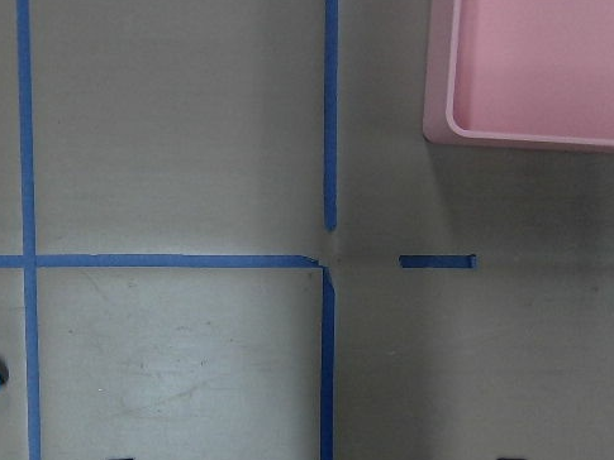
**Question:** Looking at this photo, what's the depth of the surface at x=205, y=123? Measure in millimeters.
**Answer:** Depth: 464 millimeters.

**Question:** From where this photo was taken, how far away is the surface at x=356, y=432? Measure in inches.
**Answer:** Its depth is about 19 inches.

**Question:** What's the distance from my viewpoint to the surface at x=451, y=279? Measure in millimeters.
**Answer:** The depth is 475 millimeters.

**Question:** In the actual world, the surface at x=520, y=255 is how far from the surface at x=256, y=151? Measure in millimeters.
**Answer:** Around 226 millimeters.

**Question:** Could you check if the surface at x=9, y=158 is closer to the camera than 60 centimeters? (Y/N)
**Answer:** Y

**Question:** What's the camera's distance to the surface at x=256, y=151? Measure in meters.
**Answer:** About 0.47 meters from the camera.

